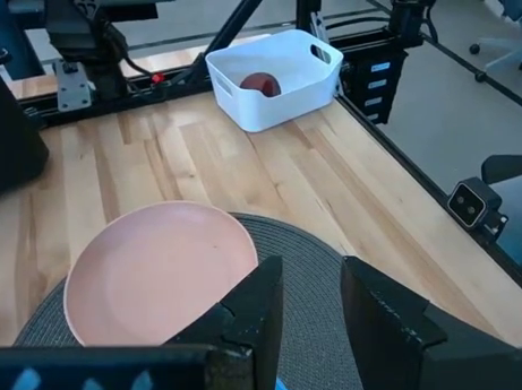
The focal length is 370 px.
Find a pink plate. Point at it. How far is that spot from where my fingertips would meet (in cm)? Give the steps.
Where the fingertips would meet: at (313, 271), depth ≈ 11.0 cm
Pink plate: at (169, 258), depth ≈ 41.9 cm
Forward = object depth - fingertip depth = 41.9 - 11.0 = 30.9 cm
Right of the fingertips ≈ -13.6 cm
Down from the fingertips ≈ 3.9 cm
Distance = sqrt(forward^2 + right^2 + down^2) = sqrt(30.9^2 + (-13.6)^2 + 3.9^2) = 34.0 cm
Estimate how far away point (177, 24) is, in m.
2.899
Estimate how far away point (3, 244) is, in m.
0.436
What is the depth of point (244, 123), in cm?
57.6
